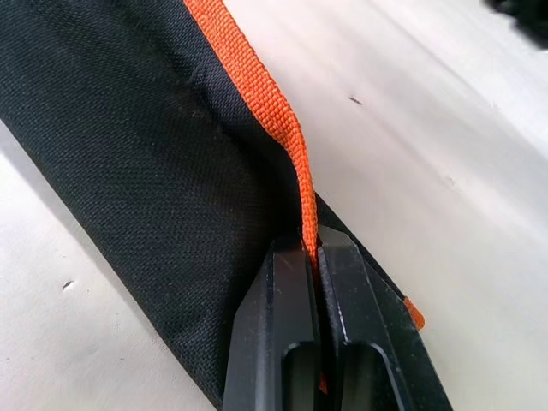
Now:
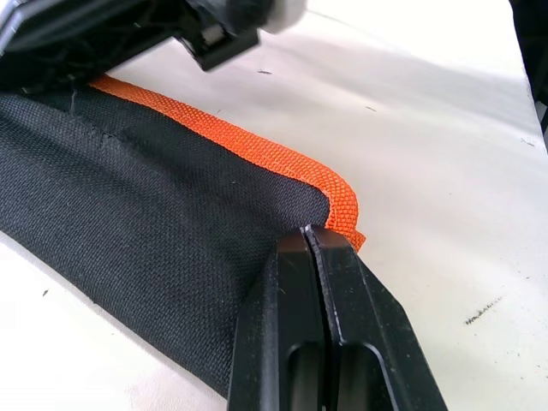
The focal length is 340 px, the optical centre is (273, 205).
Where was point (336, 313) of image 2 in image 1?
on the gripper
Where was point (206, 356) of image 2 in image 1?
on the gripper
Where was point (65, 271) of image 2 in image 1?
[115, 262]
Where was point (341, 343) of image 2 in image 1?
on the gripper
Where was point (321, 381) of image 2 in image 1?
on the gripper
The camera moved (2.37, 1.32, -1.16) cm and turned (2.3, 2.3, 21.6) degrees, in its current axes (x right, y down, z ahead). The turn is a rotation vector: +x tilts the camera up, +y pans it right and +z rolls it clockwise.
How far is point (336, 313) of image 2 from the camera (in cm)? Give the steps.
Match in image 1: it moves with the camera, so can't triangulate
Depth ≈ 6.1 cm
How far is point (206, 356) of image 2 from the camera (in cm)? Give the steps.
Match in image 1: it moves with the camera, so can't triangulate
Depth ≈ 7.8 cm
